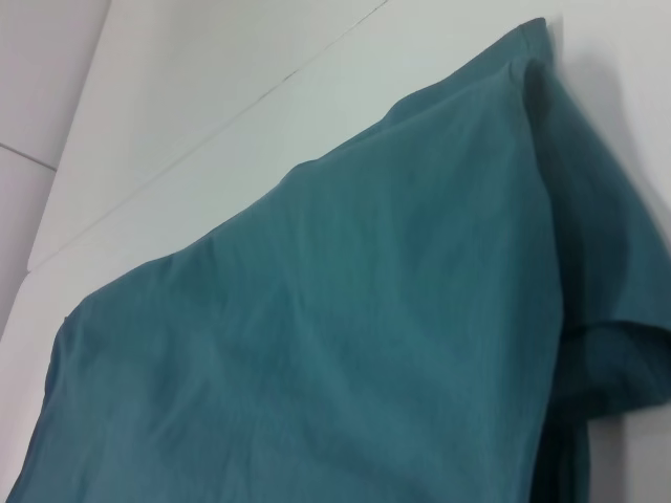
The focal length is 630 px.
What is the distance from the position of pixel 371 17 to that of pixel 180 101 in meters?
0.298

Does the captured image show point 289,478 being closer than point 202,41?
Yes

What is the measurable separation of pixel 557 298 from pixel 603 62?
10.9 cm

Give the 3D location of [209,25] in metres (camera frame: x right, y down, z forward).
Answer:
(-0.141, -0.243, 0.679)

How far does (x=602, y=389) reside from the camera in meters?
0.215

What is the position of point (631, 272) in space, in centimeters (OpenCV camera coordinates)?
(10.0, 0.6, 22.2)

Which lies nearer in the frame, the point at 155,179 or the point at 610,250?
the point at 610,250

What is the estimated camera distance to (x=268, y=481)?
305mm

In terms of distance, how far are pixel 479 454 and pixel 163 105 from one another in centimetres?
58.0

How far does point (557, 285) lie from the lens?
0.748 feet

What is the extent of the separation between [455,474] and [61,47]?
3.348 ft

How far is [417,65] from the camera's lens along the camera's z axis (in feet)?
1.200

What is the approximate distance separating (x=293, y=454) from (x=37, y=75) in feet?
2.970

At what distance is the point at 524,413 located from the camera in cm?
21.7

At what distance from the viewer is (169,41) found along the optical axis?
2.533ft

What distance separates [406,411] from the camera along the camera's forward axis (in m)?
0.258

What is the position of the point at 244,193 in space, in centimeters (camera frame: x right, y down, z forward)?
(-7.2, -4.6, 47.1)

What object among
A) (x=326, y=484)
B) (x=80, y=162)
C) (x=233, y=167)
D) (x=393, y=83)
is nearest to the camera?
(x=326, y=484)

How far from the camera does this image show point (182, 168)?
1.914 ft

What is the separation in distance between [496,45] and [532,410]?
0.615 ft

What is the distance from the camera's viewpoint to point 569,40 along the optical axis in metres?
0.287

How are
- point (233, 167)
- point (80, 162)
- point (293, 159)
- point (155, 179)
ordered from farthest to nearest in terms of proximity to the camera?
point (80, 162) > point (155, 179) > point (233, 167) > point (293, 159)

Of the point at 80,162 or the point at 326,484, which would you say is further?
the point at 80,162
